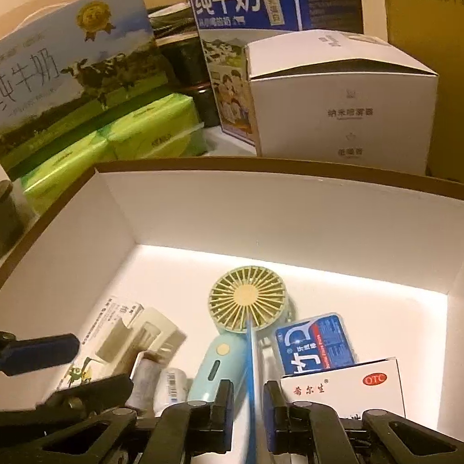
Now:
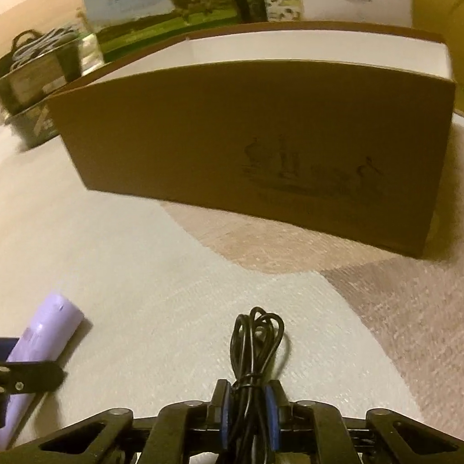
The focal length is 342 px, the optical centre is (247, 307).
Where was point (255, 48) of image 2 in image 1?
[192, 192]
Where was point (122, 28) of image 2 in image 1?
[22, 133]
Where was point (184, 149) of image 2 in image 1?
out of view
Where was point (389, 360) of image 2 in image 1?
out of view
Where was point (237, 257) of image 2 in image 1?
out of view
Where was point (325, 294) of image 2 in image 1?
out of view
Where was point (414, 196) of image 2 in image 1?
out of view
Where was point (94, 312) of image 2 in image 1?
out of view
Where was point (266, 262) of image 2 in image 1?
out of view
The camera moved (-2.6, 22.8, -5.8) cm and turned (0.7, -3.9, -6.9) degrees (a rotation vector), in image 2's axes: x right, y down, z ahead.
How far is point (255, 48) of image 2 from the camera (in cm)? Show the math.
In image 1: (192, 192)
Lens distortion: too large to triangulate
Depth ~ 33.7 cm
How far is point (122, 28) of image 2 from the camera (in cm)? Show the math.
In image 1: (22, 133)
Lens distortion: too large to triangulate
Depth ~ 41.9 cm
